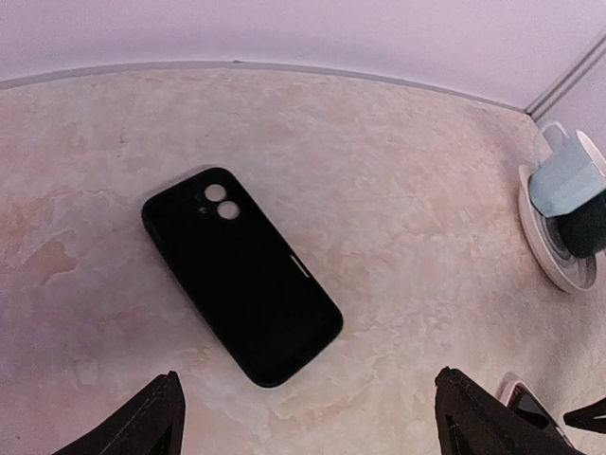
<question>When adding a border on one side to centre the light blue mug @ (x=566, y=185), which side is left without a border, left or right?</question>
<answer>Left</answer>
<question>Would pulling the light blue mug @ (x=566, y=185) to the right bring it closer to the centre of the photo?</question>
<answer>No</answer>
